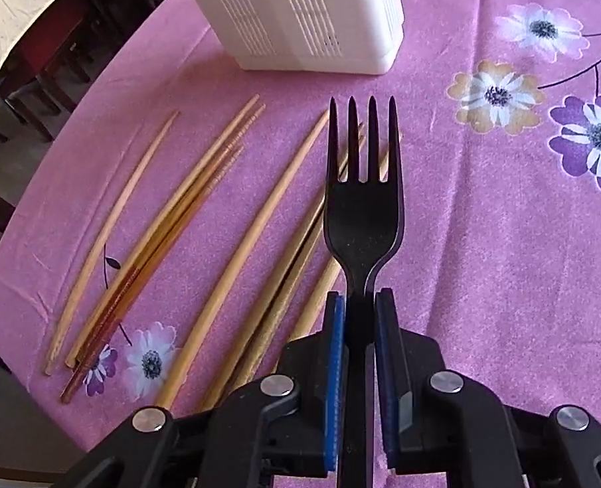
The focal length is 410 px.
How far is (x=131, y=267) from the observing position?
0.858 ft

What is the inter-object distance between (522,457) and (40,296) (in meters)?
0.35

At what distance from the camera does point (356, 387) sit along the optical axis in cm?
10.4

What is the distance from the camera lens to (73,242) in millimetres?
304

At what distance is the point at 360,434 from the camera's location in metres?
0.09

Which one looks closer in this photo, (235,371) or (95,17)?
(235,371)

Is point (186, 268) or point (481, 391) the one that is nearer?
point (481, 391)

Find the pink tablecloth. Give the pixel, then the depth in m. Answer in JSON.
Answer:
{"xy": [589, 268], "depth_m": 0.164}

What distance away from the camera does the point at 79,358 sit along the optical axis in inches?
9.72

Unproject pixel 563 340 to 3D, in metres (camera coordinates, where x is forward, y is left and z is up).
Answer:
(0.157, -0.119, -0.048)

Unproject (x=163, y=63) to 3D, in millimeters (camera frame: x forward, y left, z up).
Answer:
(373, 145, 179)

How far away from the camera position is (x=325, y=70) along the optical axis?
0.904ft

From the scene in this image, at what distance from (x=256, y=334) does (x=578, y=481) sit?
0.18m

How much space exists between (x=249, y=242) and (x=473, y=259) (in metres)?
0.12

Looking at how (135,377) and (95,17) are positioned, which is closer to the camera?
(135,377)

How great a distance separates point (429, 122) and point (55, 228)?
12.64 inches

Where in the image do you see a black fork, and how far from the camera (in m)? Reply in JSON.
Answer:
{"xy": [361, 208], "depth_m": 0.132}

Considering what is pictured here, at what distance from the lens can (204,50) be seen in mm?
355

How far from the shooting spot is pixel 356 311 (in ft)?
0.39
